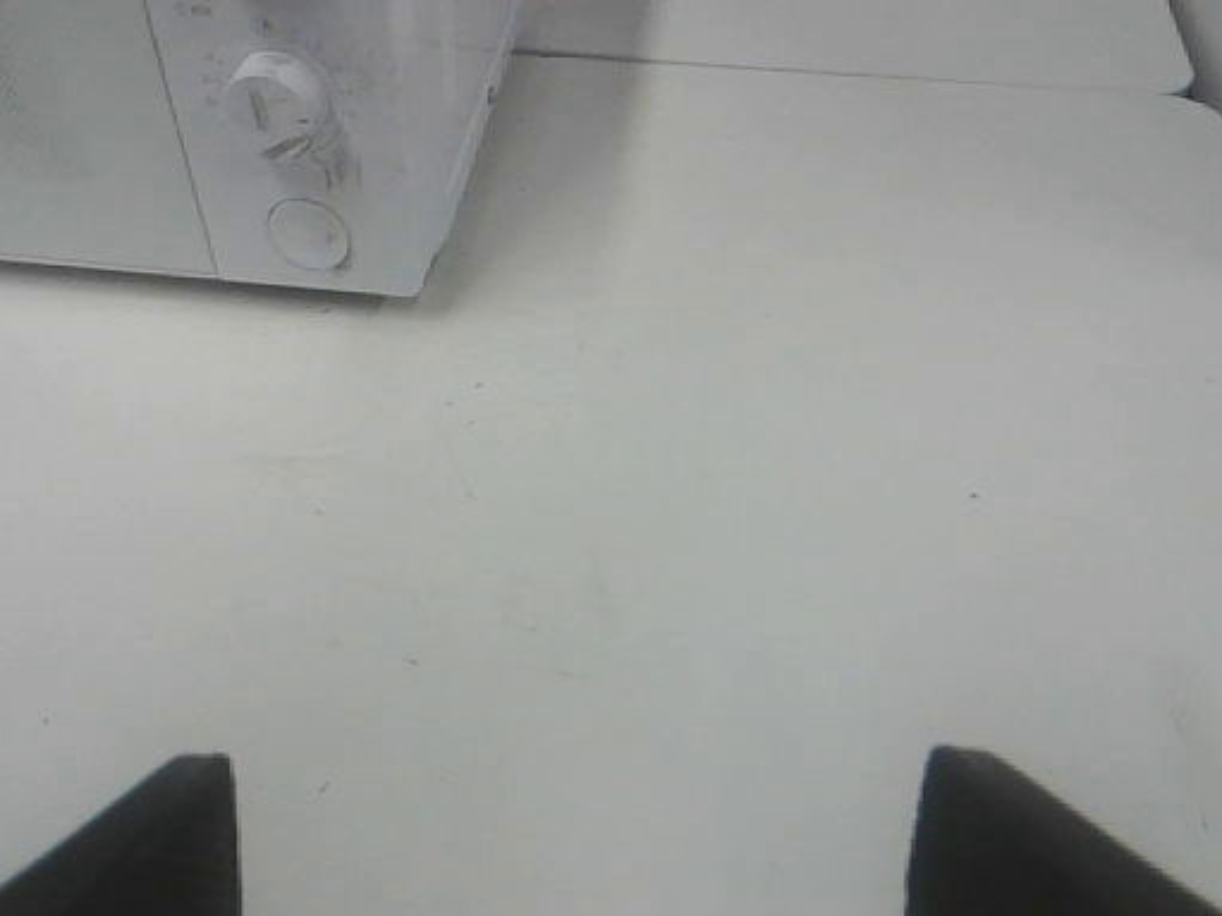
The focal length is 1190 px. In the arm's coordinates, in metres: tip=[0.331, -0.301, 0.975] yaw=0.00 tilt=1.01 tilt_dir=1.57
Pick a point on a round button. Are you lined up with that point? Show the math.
Round button: at (312, 237)
Going straight down, the gripper lands: below the picture
Gap right in the picture ≈ -0.103 m
Gap up in the picture ≈ 0.356 m
Picture right, in the arm's axes = (cos(yaw), sin(yaw)) = (cos(0.00), sin(0.00)) = (1.000, 0.000)
Picture up, in the arm's axes = (-sin(yaw), cos(yaw)) = (0.000, 1.000)
Move = gap right × picture right + gap up × picture up = -0.103 × (1.000, 0.000) + 0.356 × (0.000, 1.000) = (-0.103, 0.356) m
New position = tip + move = (0.331, -0.301) + (-0.103, 0.356) = (0.228, 0.055) m
Distance to move = √((-0.103)² + 0.356²) = 0.371 m
Lined up (within 0.02 m)? 0.371 ≥ 0.02, so no
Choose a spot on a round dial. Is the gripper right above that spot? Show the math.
Round dial: at (278, 94)
Going straight down, the gripper lands: below the picture
Gap right in the picture ≈ -0.101 m
Gap up in the picture ≈ 0.344 m
Picture right, in the arm's axes = (cos(yaw), sin(yaw)) = (cos(0.00), sin(0.00)) = (1.000, 0.000)
Picture up, in the arm's axes = (-sin(yaw), cos(yaw)) = (0.000, 1.000)
Move = gap right × picture right + gap up × picture up = -0.101 × (1.000, 0.000) + 0.344 × (0.000, 1.000) = (-0.101, 0.344) m
New position = tip + move = (0.331, -0.301) + (-0.101, 0.344) = (0.230, 0.043) m
Distance to move = √((-0.101)² + 0.344²) = 0.359 m
Lined up (within 0.02 m)? 0.359 ≥ 0.02, so no
